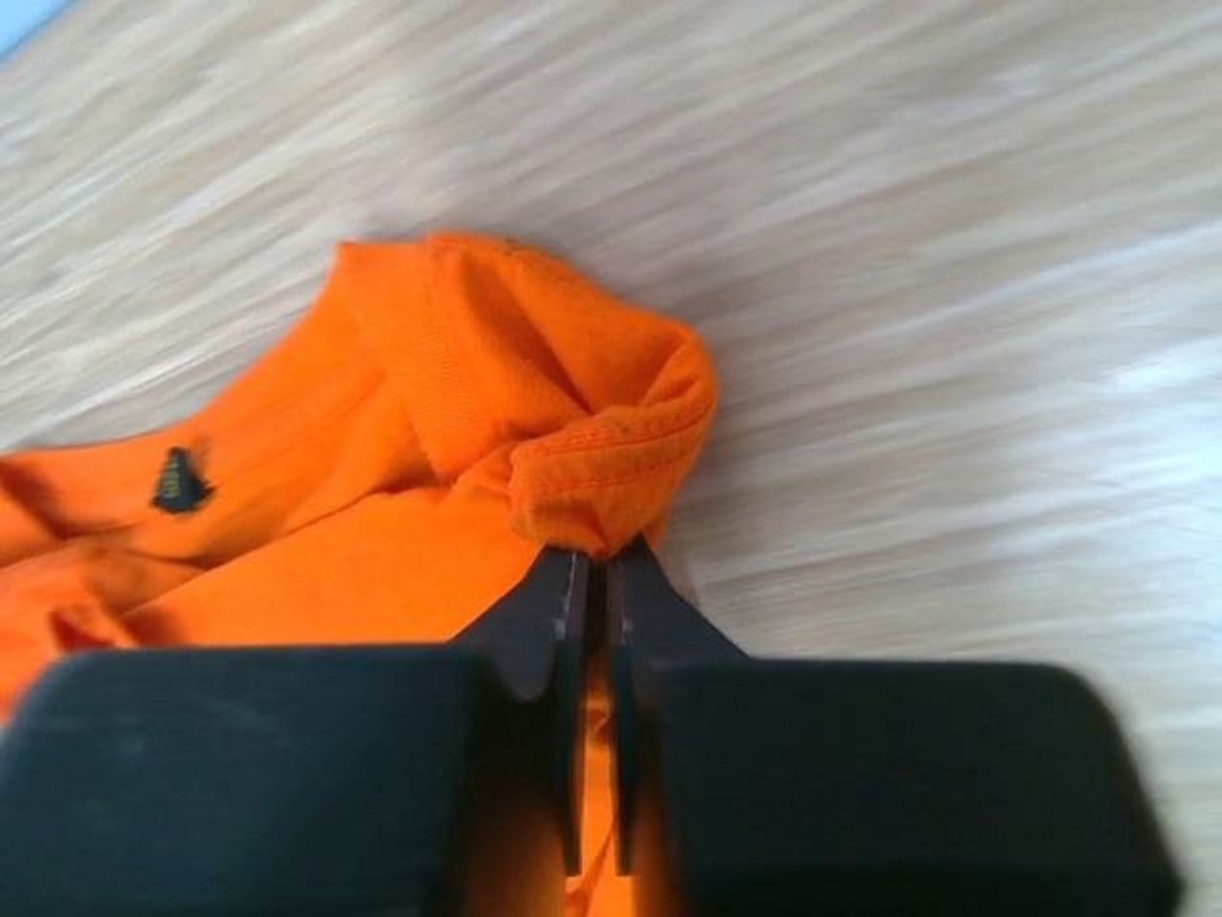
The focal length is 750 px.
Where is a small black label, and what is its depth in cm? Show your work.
Location: (184, 491)
Endpoints: (176, 512), (192, 463)
Size in pixels = sqrt((192 - 176)**2 + (512 - 463)**2) = 52 px
True size ~ 1.3 cm
Distance = focal length * true size / size in pixels = 750 * 1.3 / 52 = 18.8 cm
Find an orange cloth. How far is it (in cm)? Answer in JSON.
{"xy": [468, 409], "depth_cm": 14.6}
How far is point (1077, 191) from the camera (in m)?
0.120
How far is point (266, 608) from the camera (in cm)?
17.8
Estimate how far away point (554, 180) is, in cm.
14.9
